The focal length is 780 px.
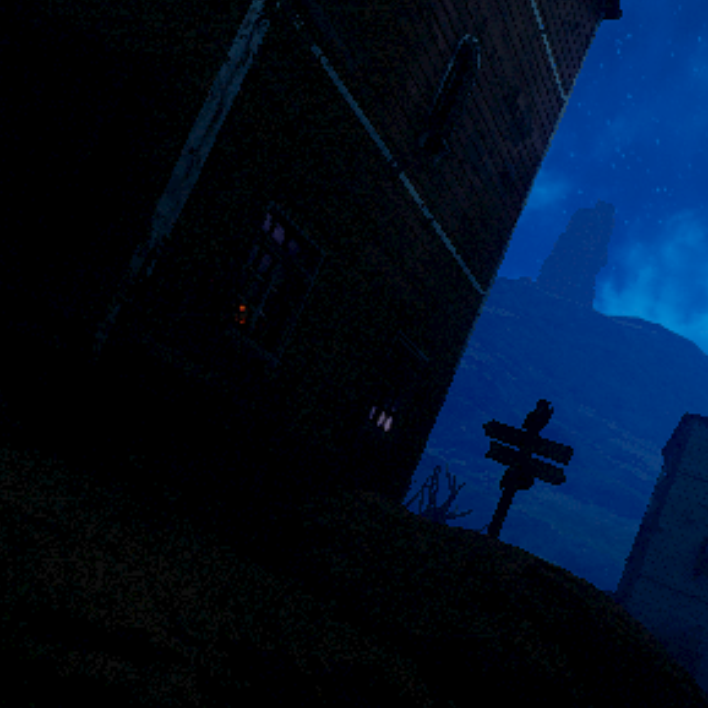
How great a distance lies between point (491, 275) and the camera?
47.9ft

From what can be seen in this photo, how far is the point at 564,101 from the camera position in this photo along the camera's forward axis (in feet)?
50.0

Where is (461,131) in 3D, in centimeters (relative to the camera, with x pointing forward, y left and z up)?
(1208, -151, 333)

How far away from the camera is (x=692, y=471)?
101 feet

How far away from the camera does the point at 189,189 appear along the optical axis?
7.43 m

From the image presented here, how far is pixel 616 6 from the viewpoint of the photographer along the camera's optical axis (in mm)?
15509

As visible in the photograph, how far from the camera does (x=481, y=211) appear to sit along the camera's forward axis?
44.2ft

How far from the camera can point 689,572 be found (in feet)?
98.5

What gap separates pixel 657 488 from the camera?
118ft

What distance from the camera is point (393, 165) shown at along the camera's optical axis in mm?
10621
